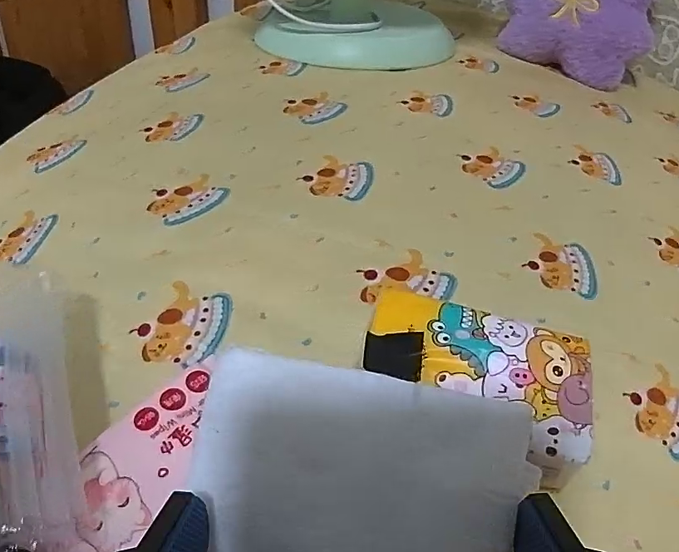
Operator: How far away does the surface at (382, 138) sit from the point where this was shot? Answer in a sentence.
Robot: The surface at (382, 138) lies at roughly 29.1 cm from the camera.
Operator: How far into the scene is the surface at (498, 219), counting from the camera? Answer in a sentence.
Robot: In this image, the depth of the surface at (498, 219) is roughly 24.1 cm.
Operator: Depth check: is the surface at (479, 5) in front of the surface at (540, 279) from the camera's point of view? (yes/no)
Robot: no
